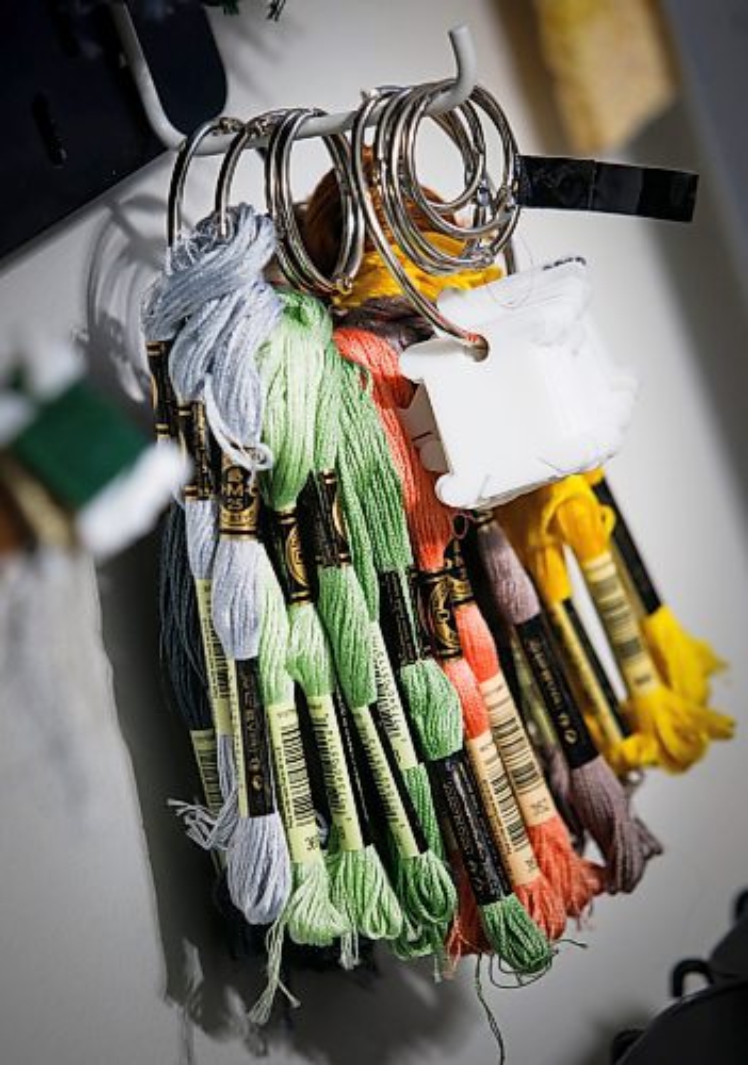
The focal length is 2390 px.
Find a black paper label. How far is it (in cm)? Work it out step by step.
Pixel: (606, 188)
Edge pixels: (521, 179), (695, 197)
Apparent size = sqrt((695 - 521)**2 + (197 - 179)**2) = 175 px
Real size ~ 4.1 cm
Distance = focal length * real size / apparent size = 2390 * 4.1 / 175 = 56.0 cm
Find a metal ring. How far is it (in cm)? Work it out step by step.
Pixel: (384, 239)
Edge pixels: (356, 113), (469, 346)
Apparent size = sqrt((469 - 356)**2 + (346 - 113)**2) = 259 px
Real size ~ 5.8 cm
Distance = focal length * real size / apparent size = 2390 * 5.8 / 259 = 53.5 cm
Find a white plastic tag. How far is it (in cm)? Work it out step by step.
Pixel: (516, 388)
Edge pixels: (444, 501), (587, 269)
Apparent size = sqrt((587 - 444)**2 + (501 - 269)**2) = 273 px
Real size ~ 6.2 cm
Distance = focal length * real size / apparent size = 2390 * 6.2 / 273 = 54.3 cm
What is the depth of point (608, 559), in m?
0.609
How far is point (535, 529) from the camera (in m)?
0.592
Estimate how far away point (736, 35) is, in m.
0.687
